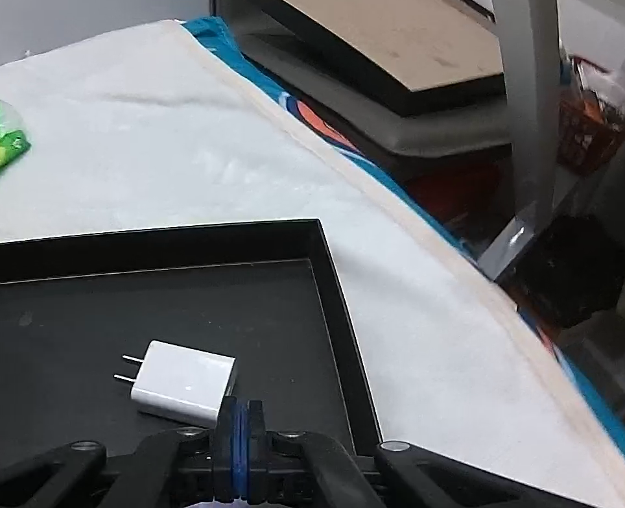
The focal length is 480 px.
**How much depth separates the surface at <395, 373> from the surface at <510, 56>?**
9.1 cm.

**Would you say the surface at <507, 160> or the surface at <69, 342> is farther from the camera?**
The surface at <507, 160>.

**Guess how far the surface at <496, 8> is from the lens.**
31.1 cm.

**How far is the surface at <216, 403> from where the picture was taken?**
21.8 cm.

